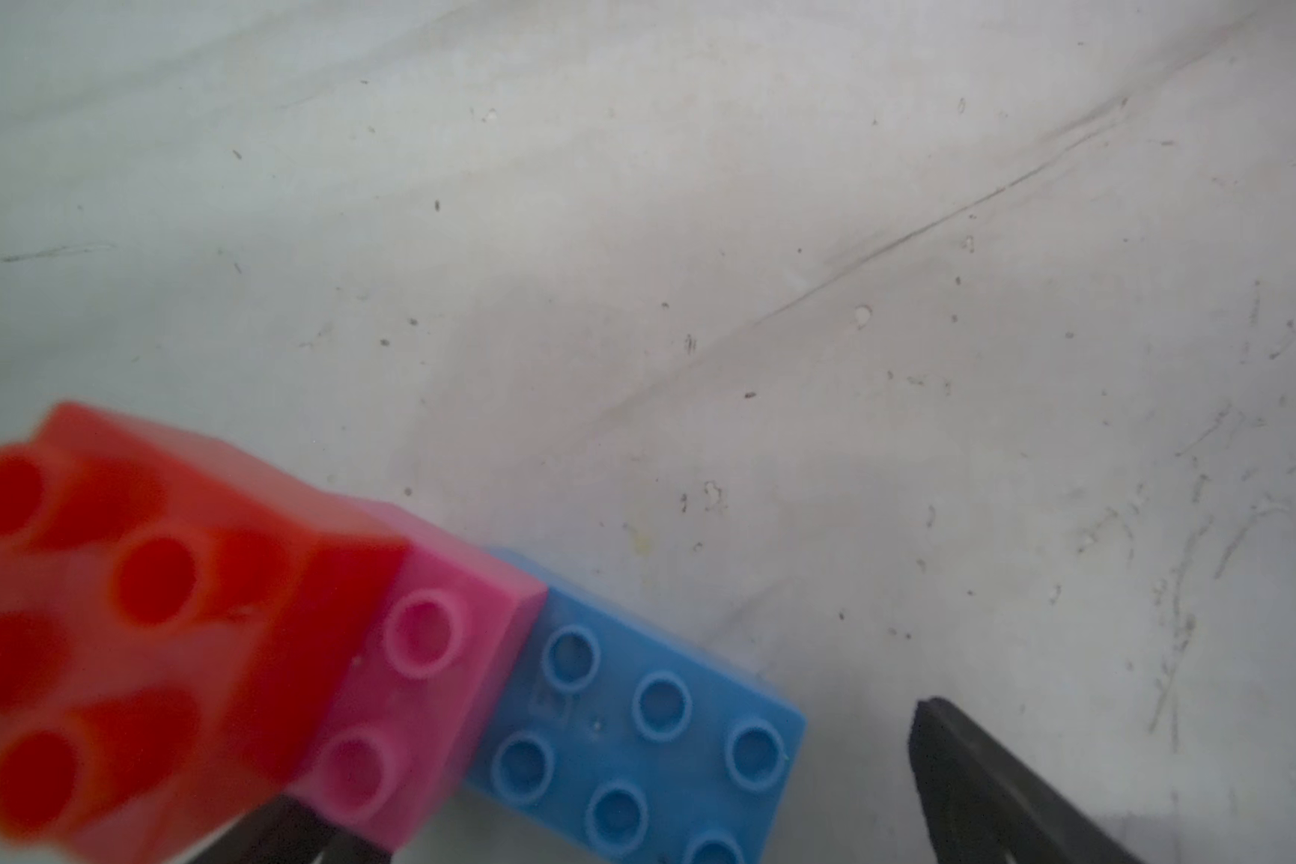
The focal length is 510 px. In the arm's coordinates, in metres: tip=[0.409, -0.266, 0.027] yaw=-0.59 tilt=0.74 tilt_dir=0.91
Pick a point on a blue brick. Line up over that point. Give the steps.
Blue brick: at (634, 737)
Going straight down, the gripper lands at: (670, 728)
Error right in the image ≈ -0.007 m
Error up in the image ≈ 0.003 m
Image right, in the arm's axes = (cos(yaw), sin(yaw)) = (cos(-0.59), sin(-0.59)) = (0.831, -0.556)
Image up, in the arm's axes = (-sin(yaw), cos(yaw)) = (0.556, 0.831)
Move = error right × image right + error up × image up = -0.007 × (0.831, -0.556) + 0.003 × (0.556, 0.831) = (-0.004, 0.006) m
Target = tip + move = (0.409, -0.266) + (-0.004, 0.006) = (0.405, -0.260) m
Distance to move = √((-0.004)² + 0.006²) = 0.007 m
Already lined up (within 0.02 m)? 0.007 < 0.02, so yes
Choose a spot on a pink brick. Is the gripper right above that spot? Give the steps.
Pink brick: at (409, 713)
Going straight down, the gripper lands at: (670, 728)
Error right in the image ≈ -0.033 m
Error up in the image ≈ 0.010 m
Image right, in the arm's axes = (cos(yaw), sin(yaw)) = (cos(-0.59), sin(-0.59)) = (0.831, -0.556)
Image up, in the arm's axes = (-sin(yaw), cos(yaw)) = (0.556, 0.831)
Move = error right × image right + error up × image up = -0.033 × (0.831, -0.556) + 0.010 × (0.556, 0.831) = (-0.022, 0.027) m
Target = tip + move = (0.409, -0.266) + (-0.022, 0.027) = (0.387, -0.239) m
Distance to move = √((-0.022)² + 0.027²) = 0.035 m
Lined up (within 0.02 m)? 0.035 ≥ 0.02, so no
